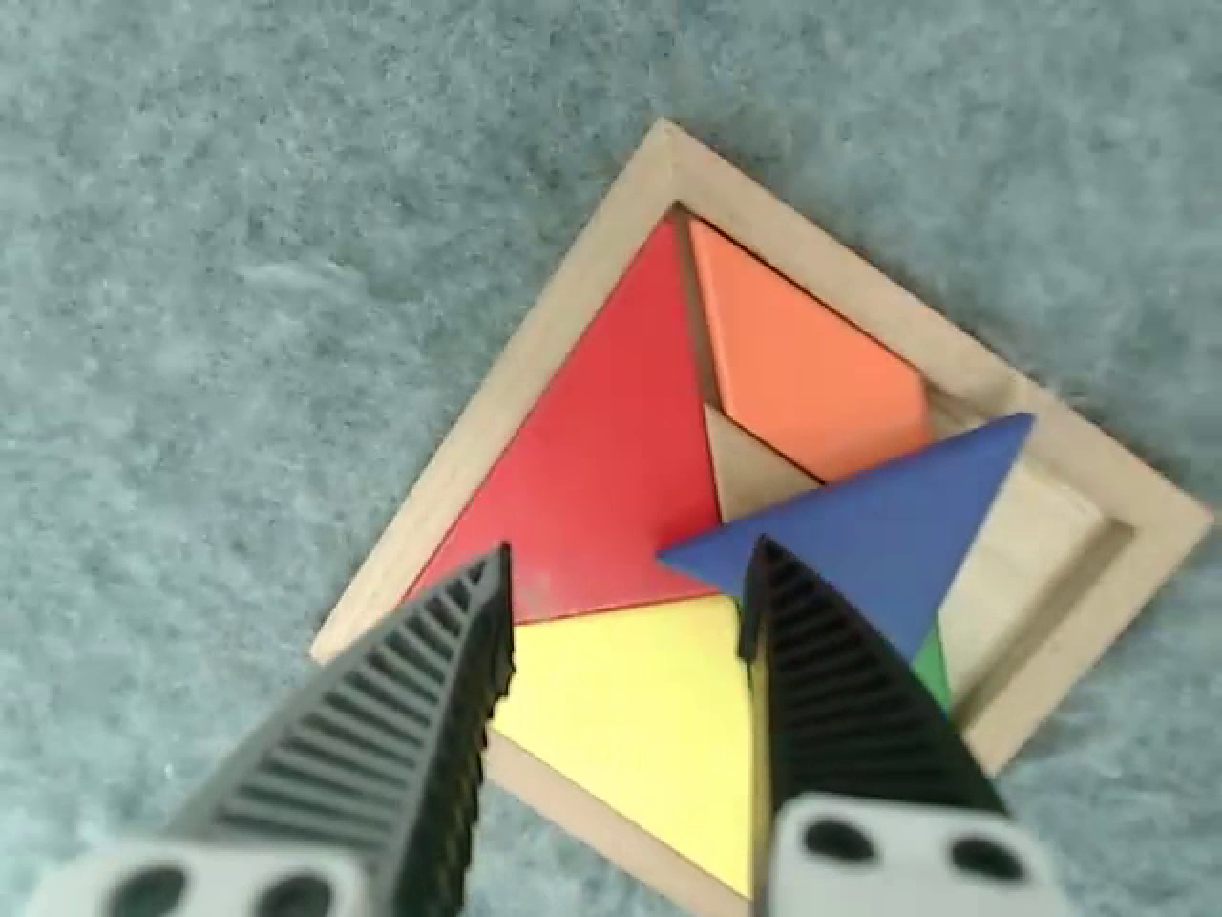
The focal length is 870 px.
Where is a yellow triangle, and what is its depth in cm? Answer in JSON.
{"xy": [631, 702], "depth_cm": 15.2}
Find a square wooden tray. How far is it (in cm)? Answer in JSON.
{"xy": [1089, 530], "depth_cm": 14.6}
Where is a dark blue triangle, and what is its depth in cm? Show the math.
Pixel: (888, 533)
Edges: (845, 482), (912, 657)
Span in the image = sqrt((912 - 845)^2 + (657 - 482)^2) = 187 px
True span: about 3.2 cm
Depth = focal length * true span / span in the image = 870 * 3.2 / 187 = 14.9 cm
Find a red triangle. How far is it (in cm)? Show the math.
Pixel: (600, 482)
Edges: (537, 404), (714, 524)
Span in the image = sqrt((714 - 537)^2 + (524 - 404)^2) = 214 px
True span: about 3.6 cm
Depth = focal length * true span / span in the image = 870 * 3.6 / 214 = 14.6 cm
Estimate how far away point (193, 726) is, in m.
0.163
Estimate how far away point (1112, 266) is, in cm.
13.7
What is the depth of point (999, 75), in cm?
12.9
